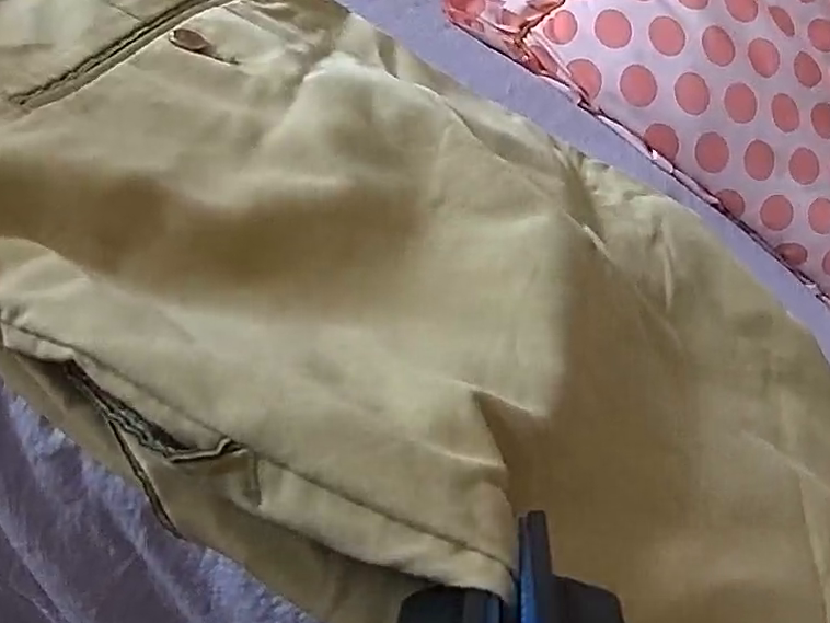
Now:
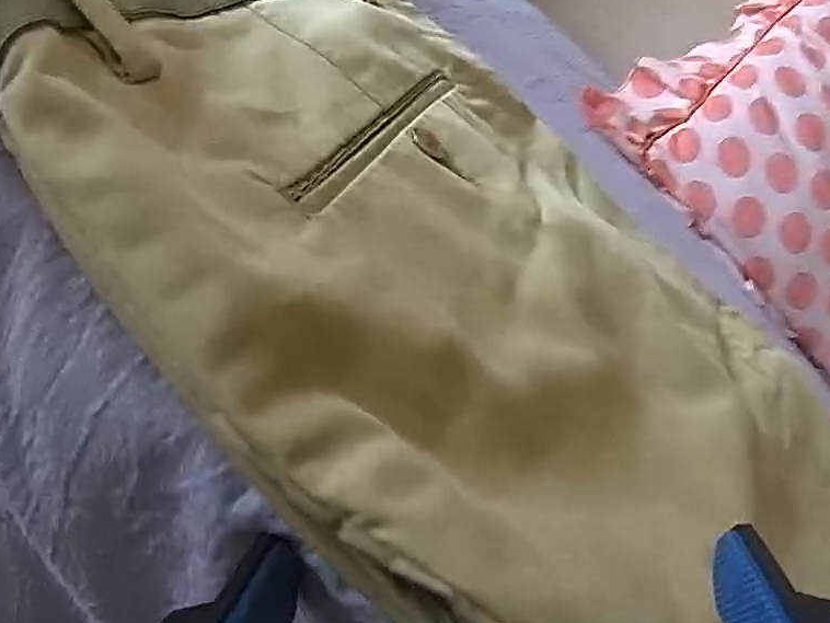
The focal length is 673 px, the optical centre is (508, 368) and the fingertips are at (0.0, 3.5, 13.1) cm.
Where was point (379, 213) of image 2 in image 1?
[114, 101]
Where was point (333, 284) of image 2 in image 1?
[24, 149]
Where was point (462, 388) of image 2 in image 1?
[155, 217]
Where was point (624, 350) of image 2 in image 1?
[403, 182]
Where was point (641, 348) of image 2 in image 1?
[428, 180]
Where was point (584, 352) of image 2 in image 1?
[331, 179]
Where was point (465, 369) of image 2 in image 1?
[161, 200]
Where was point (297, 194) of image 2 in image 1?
[26, 98]
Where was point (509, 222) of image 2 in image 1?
[267, 87]
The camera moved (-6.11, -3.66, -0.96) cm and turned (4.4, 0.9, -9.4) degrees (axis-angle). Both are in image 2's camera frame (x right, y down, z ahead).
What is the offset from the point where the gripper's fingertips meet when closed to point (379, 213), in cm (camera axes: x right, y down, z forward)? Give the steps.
In image 1: (114, 101)
Lens distortion: too large to triangulate
Depth by eye ≈ 15.1 cm
Right of the camera ≈ -3.0 cm
Down from the camera ≈ -3.6 cm
From the fingertips = (right, down, depth) - fingertips = (-3.0, -3.6, 15.1) - (0.0, 3.5, 13.1) = (-3.0, -7.1, 2.0) cm
Between the fingers? no
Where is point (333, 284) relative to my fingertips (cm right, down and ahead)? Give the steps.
In image 1: (24, 149)
Lens distortion: too large to triangulate
Depth by eye ≈ 11.5 cm
Right of the camera = (x - centre x) × depth / focal length = (333 - 508) × 11.5 / 673 = -3.0 cm
Down from the camera = (y - centre y) × depth / focal length = (284 - 368) × 11.5 / 673 = -1.4 cm
From the fingertips = (right, down, depth) - fingertips = (-3.0, -1.4, 11.5) - (0.0, 3.5, 13.1) = (-3.0, -4.9, -1.6) cm
Between the fingers? no
